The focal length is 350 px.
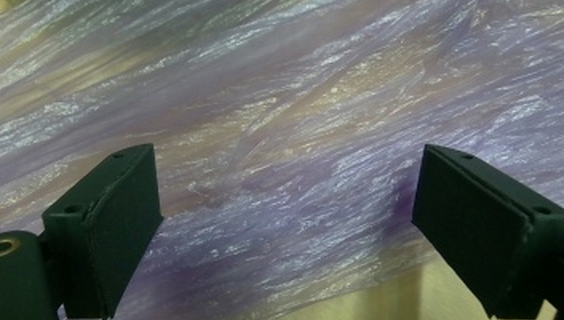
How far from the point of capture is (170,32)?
13.7 centimetres

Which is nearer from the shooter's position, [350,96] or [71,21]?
[350,96]

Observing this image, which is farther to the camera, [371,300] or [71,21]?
[71,21]

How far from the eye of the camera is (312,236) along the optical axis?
108mm

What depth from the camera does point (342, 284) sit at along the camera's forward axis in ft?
0.34

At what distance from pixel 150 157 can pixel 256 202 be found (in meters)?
0.04

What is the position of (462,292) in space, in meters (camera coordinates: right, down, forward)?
(0.053, 0.039, 0.105)

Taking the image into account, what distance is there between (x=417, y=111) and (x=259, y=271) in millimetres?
68

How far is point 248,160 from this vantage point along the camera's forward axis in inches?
4.59

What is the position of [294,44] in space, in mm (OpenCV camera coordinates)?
(5, -46, 137)

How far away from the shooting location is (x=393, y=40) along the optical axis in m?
0.14

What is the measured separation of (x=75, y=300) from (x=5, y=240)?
17mm

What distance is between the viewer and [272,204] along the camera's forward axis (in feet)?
0.37

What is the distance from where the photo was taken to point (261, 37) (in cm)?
13.7

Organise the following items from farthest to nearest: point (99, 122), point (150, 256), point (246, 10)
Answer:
point (246, 10)
point (99, 122)
point (150, 256)

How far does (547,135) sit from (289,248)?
82 millimetres

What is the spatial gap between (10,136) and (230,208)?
8.3 centimetres

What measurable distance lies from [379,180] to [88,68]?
0.11m

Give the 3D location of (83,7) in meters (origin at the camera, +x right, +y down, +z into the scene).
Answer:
(-0.082, -0.063, 0.137)

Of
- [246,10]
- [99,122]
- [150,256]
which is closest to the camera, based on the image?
[150,256]

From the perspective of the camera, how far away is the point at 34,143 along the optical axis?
4.52 inches

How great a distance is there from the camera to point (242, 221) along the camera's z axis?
4.28 inches

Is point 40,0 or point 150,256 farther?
point 40,0
